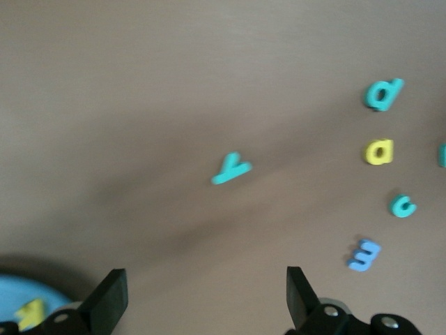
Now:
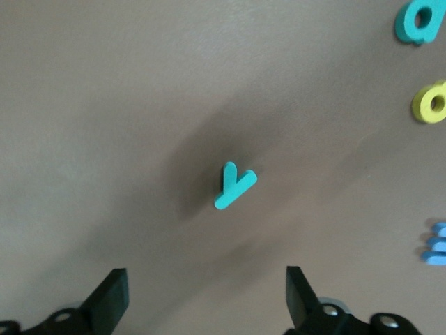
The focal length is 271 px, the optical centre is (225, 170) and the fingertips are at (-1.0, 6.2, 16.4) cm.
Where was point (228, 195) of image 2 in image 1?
[224, 175]
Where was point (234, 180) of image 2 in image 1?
[234, 164]
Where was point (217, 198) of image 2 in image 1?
[214, 176]
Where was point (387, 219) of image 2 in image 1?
[330, 226]
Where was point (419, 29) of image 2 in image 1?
[378, 101]
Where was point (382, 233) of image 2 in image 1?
[324, 236]
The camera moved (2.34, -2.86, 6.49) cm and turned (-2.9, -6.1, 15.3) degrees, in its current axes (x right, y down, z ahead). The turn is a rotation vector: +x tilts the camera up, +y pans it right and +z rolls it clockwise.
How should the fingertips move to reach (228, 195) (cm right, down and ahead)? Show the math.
Same point in image 1: (224, 175)
Lens distortion: small
Without the rotation = (224, 175) rotated by (2.9, 6.1, -15.3) degrees = (252, 158)
Parallax in y = 158 - 195 = -37 px
Pixels from centre = 158 - 170 = -12 px
Depth = (focal length × move down - pixels from centre × move ahead) / parallax = (271 × (-2.86) - (-12) × 6.49) / (-37) = (-775.06 - (-77.88)) / (-37) = -697.18 / (-37) = 18.8 cm
Right of the camera = (x - centre x) × depth / focal length = (228 - 225) × 18.8 / 271 = 0.2 cm
Down from the camera = (y - centre y) × depth / focal length = (195 - 170) × 18.8 / 271 = 1.7 cm
From the fingertips = (right, down, depth) - fingertips = (0.2, 1.7, 18.8) - (-1.0, 6.2, 16.4) = (1.2, -4.5, 2.4) cm
Would the fingertips close on that exact spot? no
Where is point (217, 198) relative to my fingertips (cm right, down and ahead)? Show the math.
Same point in image 1: (214, 176)
Lens distortion: small
Without the rotation = (214, 176) rotated by (2.9, 6.1, -15.3) degrees = (243, 161)
Parallax in y = 161 - 198 = -37 px
Pixels from centre = 161 - 170 = -9 px
Depth = (focal length × move down - pixels from centre × move ahead) / parallax = (271 × (-2.86) - (-9) × 6.49) / (-37) = (-775.06 - (-58.41)) / (-37) = -716.65 / (-37) = 19.4 cm
Right of the camera = (x - centre x) × depth / focal length = (217 - 225) × 19.4 / 271 = -0.6 cm
Down from the camera = (y - centre y) × depth / focal length = (198 - 170) × 19.4 / 271 = 2.0 cm
From the fingertips = (right, down, depth) - fingertips = (-0.6, 2.0, 19.4) - (-1.0, 6.2, 16.4) = (0.4, -4.2, 3.0) cm
Would the fingertips close on that exact spot? no
